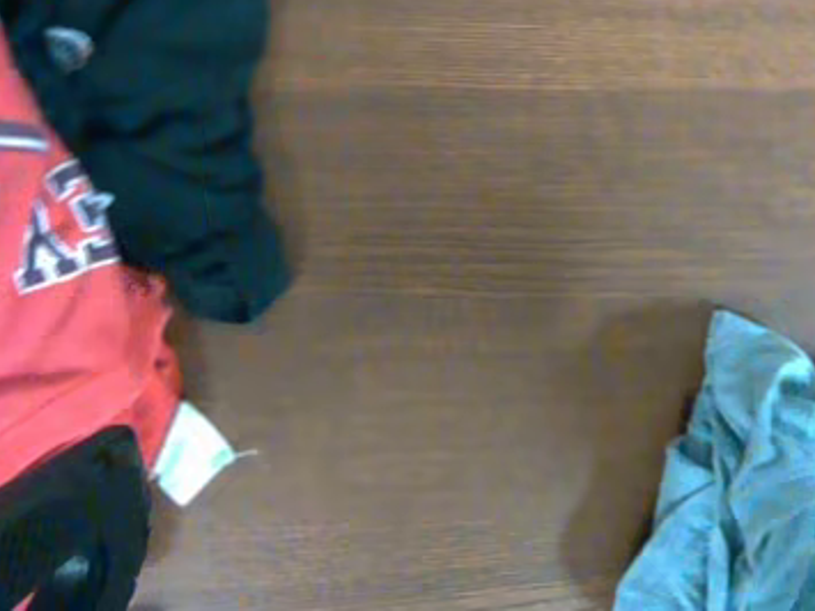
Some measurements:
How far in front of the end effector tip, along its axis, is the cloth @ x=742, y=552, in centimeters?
Looks like 15.3cm.
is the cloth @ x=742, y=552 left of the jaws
no
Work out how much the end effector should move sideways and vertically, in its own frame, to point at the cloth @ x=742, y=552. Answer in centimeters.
Move 10.8cm right and 21.0cm down.
